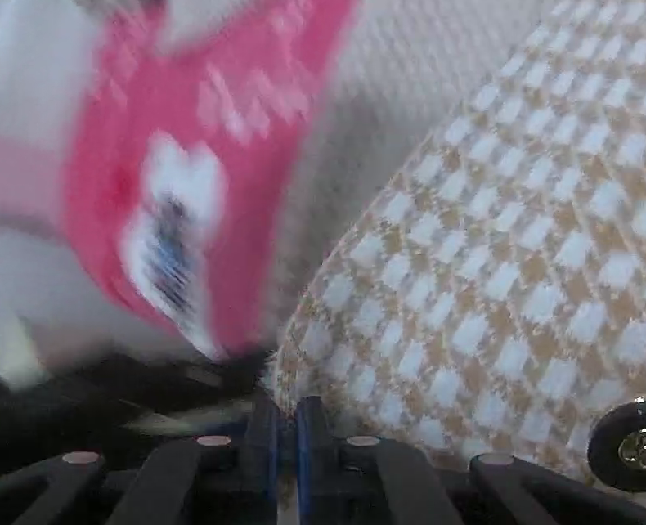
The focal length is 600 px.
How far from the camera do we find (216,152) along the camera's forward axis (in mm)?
492

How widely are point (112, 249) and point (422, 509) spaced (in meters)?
0.64

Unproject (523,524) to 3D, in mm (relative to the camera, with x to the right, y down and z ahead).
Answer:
(26, 33, 71)

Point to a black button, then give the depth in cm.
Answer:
[645, 445], 11.2 cm

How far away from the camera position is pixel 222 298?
0.44 meters

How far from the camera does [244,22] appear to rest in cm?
50.5

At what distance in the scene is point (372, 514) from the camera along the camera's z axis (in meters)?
0.09

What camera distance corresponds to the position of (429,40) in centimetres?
32.4

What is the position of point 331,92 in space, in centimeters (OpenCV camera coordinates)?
(0.6, -10.6, 37.5)

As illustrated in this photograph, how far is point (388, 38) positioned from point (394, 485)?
309mm

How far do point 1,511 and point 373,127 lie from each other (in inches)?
11.91

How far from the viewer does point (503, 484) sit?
3.27 inches

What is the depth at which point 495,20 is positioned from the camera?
0.961 feet

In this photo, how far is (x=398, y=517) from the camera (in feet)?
0.24
